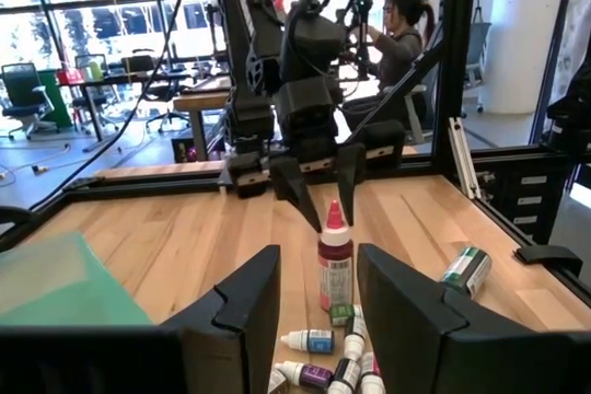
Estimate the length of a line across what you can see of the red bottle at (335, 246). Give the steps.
Physical span: about 10.4 cm
Edge pixels: (335, 200), (335, 304)
Span in the image = 304 - 200 = 104 px
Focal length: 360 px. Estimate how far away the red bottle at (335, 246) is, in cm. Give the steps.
Distance from the camera = focal length * physical span / span in the image = 360 * 10.4 / 104 = 36.0 cm
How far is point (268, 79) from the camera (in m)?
0.428
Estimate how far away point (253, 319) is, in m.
0.065
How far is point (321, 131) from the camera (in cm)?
36.5
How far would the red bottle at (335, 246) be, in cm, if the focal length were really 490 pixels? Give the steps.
Distance from the camera = focal length * physical span / span in the image = 490 * 10.4 / 104 = 49.0 cm
